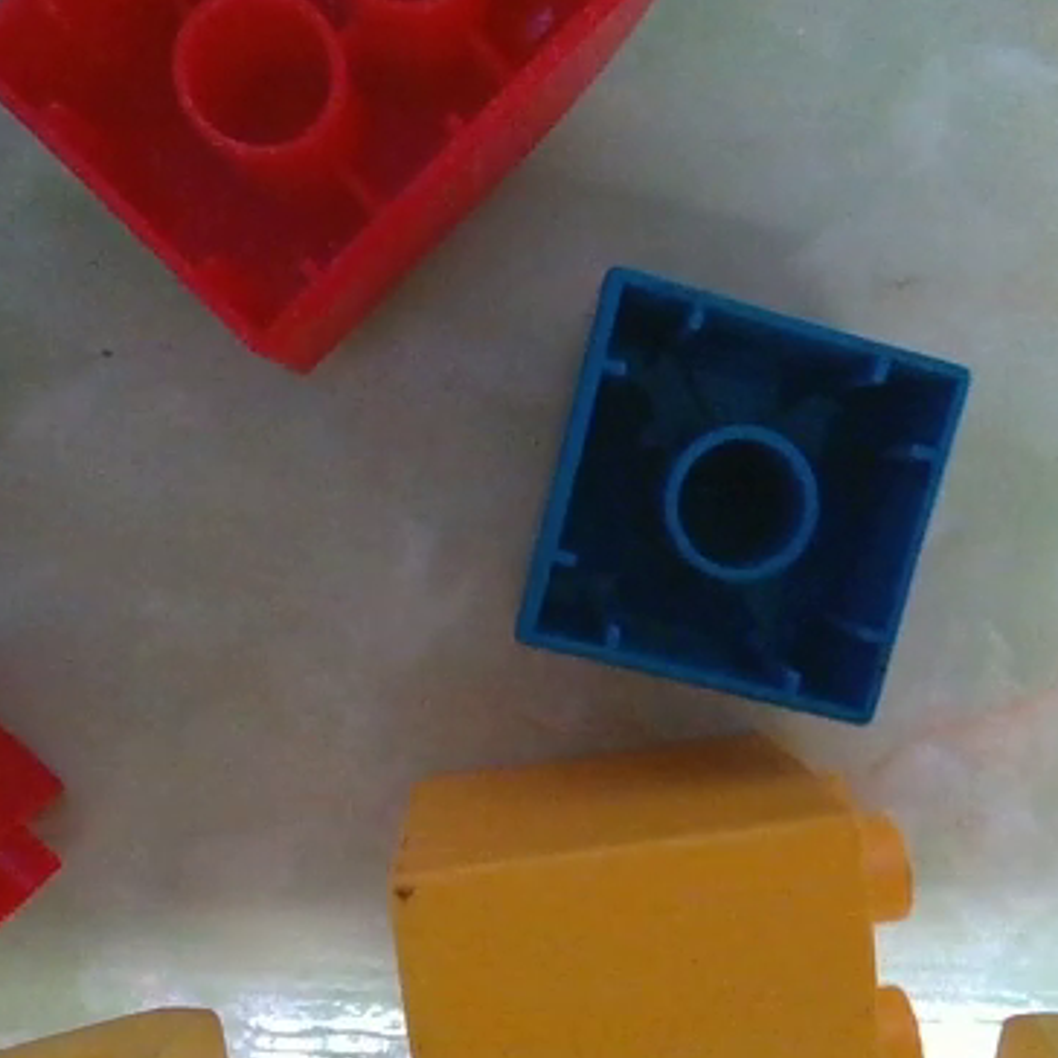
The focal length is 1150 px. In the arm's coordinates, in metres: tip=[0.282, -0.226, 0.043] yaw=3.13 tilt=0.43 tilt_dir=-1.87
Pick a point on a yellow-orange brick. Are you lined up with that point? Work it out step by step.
Yellow-orange brick: at (640, 1007)
Going straight down, the gripper lands at: (608, 998)
Error right in the image ≈ 0.002 m
Error up in the image ≈ 0.000 m
Image right, in the arm's axes = (cos(yaw), sin(yaw)) = (cos(3.13), sin(3.13)) = (-1.000, 0.012)
Image up, in the arm's axes = (-sin(yaw), cos(yaw)) = (-0.012, -1.000)
Move = error right × image right + error up × image up = 0.002 × (-1.000, 0.012) + 0.000 × (-0.012, -1.000) = (-0.002, 0.000) m
Goal = tip + move = (0.282, -0.226) + (-0.002, 0.000) = (0.280, -0.226) m
Length of the move = √((-0.002)² + 0.000²) = 0.002 m
Lined up (within 0.02 m)? 0.002 < 0.02, so yes
